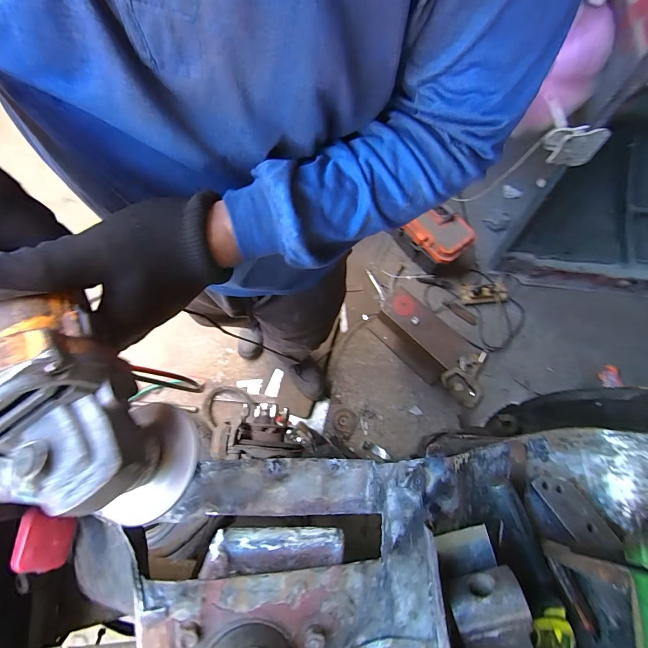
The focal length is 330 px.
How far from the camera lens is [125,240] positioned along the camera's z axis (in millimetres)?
215

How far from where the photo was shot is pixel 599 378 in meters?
1.34

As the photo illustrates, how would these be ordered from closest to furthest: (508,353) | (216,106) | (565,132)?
(216,106)
(565,132)
(508,353)

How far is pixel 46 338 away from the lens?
0.17 meters

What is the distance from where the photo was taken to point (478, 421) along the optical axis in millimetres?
1286

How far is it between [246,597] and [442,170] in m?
0.38

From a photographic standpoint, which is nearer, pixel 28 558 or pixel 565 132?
pixel 28 558

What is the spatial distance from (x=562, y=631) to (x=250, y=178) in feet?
1.65

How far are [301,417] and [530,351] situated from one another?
1.03 meters

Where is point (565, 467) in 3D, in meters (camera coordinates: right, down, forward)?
(0.294, 0.175, 0.394)

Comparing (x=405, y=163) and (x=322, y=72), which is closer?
(x=322, y=72)

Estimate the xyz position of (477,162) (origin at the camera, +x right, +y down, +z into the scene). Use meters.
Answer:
(0.129, -0.135, 0.275)

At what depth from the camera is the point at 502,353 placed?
4.695 feet

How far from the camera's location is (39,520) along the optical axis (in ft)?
1.14

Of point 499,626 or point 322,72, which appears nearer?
point 322,72

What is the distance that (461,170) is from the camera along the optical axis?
0.894 ft

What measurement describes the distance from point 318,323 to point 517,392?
3.371 feet

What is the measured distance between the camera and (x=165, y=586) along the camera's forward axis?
0.854ft

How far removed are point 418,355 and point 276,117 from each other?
1283 mm

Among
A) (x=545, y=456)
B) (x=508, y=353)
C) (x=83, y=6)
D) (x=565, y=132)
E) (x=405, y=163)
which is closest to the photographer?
(x=83, y=6)

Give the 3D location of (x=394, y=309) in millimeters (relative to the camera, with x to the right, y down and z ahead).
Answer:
(254, -50, 1173)

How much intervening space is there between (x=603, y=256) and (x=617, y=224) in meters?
0.12

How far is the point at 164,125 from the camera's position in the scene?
0.23 m
